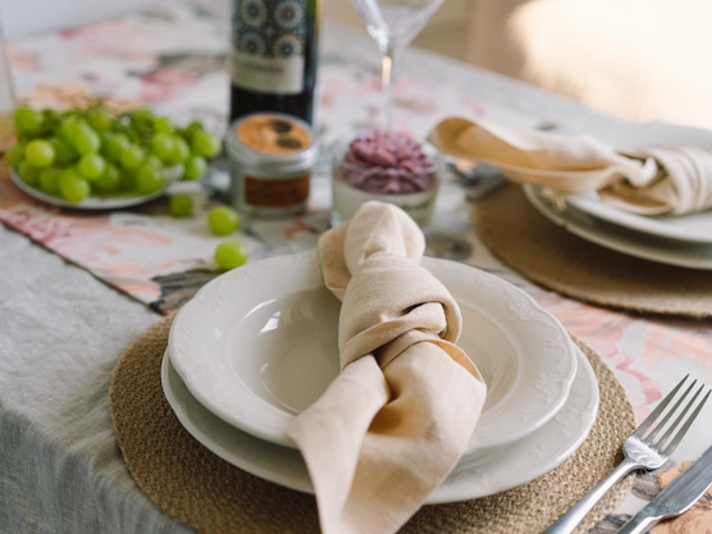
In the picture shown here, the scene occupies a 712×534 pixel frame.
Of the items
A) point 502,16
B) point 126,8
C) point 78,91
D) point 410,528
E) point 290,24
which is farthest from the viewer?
point 502,16

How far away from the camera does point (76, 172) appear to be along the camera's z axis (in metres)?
0.88

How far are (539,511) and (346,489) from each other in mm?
139

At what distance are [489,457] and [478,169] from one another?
1.92 ft

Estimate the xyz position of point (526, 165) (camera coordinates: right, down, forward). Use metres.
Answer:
(0.17, -0.10, 0.88)

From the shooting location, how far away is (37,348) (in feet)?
2.22

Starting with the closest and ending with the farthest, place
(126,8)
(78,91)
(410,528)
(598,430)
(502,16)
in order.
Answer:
(410,528) → (598,430) → (78,91) → (126,8) → (502,16)

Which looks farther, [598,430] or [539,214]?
[539,214]

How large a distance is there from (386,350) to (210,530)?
0.50 feet

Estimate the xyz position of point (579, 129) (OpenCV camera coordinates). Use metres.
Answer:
(0.26, -0.16, 1.03)

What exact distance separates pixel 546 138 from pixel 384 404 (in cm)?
45

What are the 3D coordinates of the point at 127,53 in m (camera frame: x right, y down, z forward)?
(-0.33, -0.31, 1.29)

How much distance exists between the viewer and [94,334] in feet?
2.31

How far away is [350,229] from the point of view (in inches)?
27.7

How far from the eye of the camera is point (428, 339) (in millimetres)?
560

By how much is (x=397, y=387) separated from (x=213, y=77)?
820 millimetres

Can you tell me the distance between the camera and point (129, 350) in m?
0.67

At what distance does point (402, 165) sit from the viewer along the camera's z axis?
2.81 ft

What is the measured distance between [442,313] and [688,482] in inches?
7.4

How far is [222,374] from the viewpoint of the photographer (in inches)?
21.8

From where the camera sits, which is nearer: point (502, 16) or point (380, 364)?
point (380, 364)

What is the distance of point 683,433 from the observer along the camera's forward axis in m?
0.60

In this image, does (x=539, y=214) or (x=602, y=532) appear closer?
(x=602, y=532)
